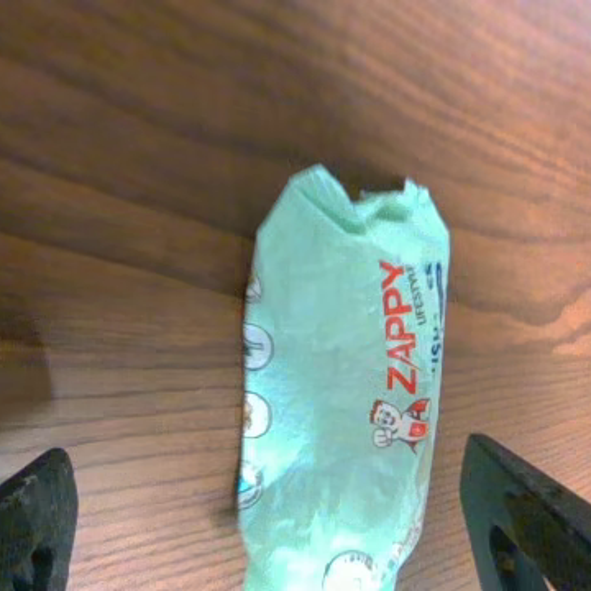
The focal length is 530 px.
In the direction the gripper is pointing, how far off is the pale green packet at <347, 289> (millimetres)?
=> 61 millimetres
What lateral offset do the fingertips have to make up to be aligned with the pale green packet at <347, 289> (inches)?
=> right 1 inch
